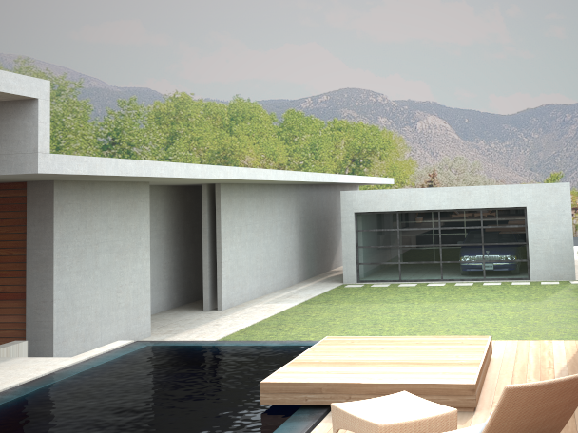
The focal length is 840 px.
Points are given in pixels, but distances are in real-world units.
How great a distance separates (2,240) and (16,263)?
3.10 feet

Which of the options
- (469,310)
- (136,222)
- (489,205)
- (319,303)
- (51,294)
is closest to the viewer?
(51,294)

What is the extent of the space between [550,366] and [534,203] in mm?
15397

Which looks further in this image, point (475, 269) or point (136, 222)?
point (475, 269)

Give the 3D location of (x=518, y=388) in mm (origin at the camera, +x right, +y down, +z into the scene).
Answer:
(1326, 991, 4912)

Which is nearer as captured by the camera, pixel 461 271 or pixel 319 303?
pixel 319 303

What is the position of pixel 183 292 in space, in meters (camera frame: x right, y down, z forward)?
(-2.62, 1.89, 21.95)

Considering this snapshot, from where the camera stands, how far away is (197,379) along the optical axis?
9.68 m

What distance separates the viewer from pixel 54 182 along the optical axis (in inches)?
538

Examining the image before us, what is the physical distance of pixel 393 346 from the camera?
380 inches

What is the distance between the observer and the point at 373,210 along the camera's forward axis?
83.2 feet

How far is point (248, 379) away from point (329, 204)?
69.1ft

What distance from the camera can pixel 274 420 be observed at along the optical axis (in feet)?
25.5

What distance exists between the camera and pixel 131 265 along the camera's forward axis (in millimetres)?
16096

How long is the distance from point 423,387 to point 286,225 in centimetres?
1779

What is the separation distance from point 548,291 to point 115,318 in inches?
441

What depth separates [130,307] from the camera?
52.7ft

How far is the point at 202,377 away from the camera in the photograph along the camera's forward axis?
976 cm

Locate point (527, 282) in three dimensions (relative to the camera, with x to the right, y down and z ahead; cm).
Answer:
(673, 188, 2369)

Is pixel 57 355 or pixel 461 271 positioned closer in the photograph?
pixel 57 355

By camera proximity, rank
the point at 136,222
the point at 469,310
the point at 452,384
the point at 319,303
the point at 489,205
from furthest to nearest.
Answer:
1. the point at 489,205
2. the point at 319,303
3. the point at 469,310
4. the point at 136,222
5. the point at 452,384

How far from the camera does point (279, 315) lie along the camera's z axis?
1914 centimetres

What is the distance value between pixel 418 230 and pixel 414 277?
4.63 feet
